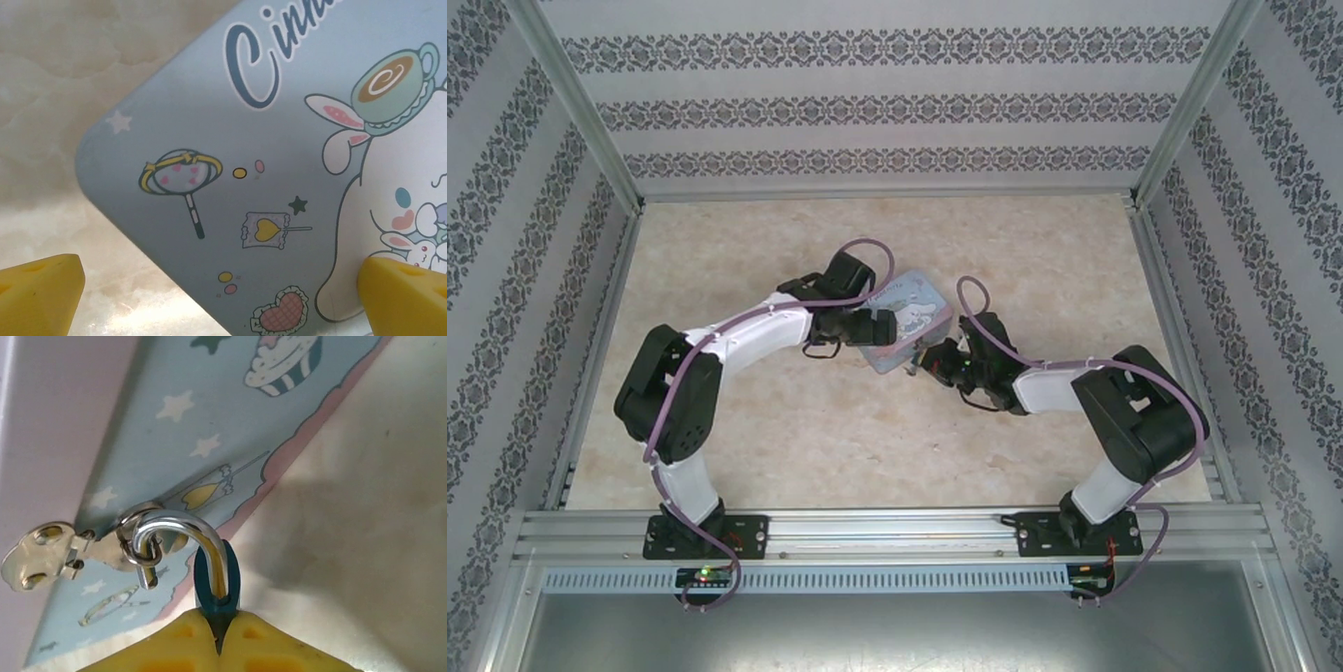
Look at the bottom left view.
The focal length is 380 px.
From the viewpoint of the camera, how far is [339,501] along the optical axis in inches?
3.79

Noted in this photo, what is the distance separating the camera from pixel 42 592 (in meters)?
0.089

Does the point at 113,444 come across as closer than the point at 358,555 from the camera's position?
Yes

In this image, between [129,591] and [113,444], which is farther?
[129,591]

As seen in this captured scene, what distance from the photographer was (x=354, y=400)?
3.55 inches

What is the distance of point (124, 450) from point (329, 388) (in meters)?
0.048

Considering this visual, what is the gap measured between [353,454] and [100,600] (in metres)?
0.084

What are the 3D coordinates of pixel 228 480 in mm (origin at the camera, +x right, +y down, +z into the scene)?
(1, -6, 96)

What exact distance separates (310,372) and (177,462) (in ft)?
0.108

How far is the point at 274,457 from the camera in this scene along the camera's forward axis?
98 millimetres

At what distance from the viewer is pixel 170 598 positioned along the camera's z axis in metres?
0.146

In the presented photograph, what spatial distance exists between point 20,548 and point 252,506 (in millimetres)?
65

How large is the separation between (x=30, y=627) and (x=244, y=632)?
0.188 ft

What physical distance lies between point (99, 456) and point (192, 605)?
98 mm

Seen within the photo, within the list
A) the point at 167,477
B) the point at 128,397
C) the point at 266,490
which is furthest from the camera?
the point at 266,490

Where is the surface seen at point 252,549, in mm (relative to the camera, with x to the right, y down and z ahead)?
(9, 14, 121)

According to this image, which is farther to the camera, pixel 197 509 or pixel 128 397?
pixel 197 509

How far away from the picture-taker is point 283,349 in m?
0.068

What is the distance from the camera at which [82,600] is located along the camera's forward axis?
10.9cm

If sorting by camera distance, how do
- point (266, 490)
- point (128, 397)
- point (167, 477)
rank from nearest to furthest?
point (128, 397)
point (167, 477)
point (266, 490)

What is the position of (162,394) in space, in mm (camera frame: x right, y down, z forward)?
(-10, -18, 63)

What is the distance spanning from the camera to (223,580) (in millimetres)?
90

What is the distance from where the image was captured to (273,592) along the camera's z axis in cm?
11.7
